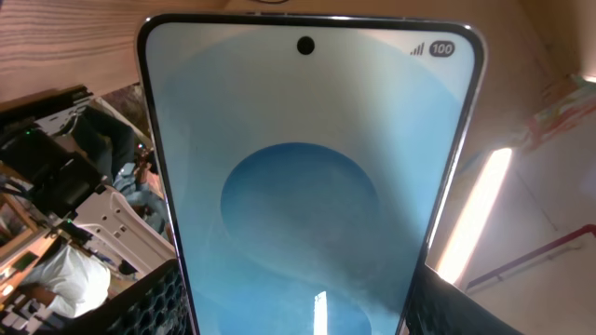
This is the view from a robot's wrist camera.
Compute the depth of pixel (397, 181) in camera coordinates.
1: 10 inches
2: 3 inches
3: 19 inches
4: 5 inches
2
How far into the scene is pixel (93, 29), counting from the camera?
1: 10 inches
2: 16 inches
2
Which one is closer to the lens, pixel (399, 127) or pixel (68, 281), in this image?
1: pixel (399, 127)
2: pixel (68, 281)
1
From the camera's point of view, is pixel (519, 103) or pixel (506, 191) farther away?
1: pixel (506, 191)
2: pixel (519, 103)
1
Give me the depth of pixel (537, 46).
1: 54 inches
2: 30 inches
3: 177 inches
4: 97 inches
2
